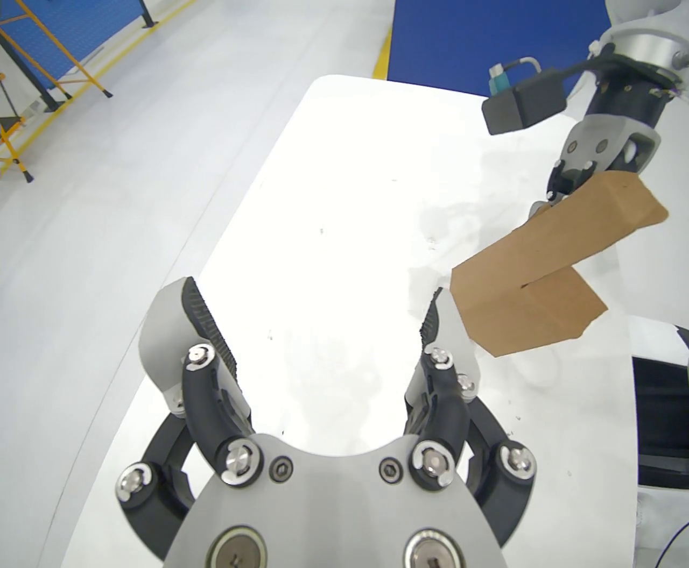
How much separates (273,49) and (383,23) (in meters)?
1.027

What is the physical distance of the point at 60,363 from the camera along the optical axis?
1006 mm

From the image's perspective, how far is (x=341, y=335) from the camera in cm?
32.9

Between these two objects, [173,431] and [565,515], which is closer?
[173,431]

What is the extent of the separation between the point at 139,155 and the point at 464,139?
6.090 ft

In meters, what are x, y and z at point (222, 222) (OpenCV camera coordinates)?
(-0.564, -0.342, 1.268)

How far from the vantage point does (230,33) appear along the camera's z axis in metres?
2.129

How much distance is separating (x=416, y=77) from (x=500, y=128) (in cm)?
90.8

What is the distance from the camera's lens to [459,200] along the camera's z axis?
16.34 inches

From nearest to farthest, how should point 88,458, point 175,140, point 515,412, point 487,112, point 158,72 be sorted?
point 487,112 < point 515,412 < point 88,458 < point 175,140 < point 158,72

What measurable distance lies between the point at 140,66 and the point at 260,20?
1.150 m

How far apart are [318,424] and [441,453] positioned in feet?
0.844

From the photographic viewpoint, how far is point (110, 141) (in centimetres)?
157.9

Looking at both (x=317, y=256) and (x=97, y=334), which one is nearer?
(x=317, y=256)

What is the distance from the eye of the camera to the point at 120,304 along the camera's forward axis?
43.59 inches

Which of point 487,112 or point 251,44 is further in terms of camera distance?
point 251,44

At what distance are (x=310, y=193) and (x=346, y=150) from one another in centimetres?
12.0

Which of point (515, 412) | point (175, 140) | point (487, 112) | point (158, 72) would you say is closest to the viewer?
point (487, 112)

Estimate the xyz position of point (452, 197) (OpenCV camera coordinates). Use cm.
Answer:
(19.2, -15.4, 41.8)

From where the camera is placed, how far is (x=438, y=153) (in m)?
0.461

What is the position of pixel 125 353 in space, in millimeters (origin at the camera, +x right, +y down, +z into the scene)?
(-862, 256, 1020)

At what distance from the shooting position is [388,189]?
42.9 cm

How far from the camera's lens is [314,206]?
419 mm
